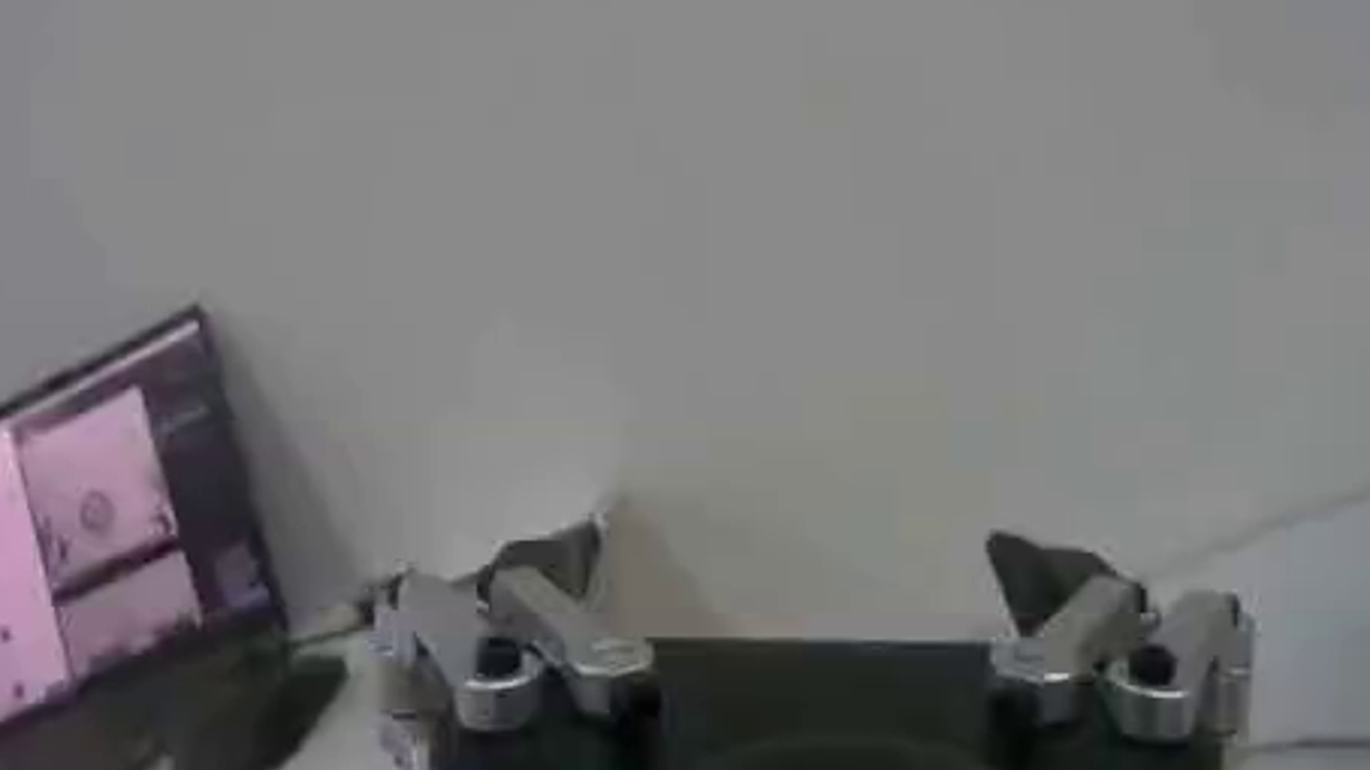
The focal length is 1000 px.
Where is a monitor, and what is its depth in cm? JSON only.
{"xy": [67, 539], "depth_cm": 78.8}
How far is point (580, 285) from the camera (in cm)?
71.6
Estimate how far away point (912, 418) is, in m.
0.69
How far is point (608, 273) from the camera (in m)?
0.71
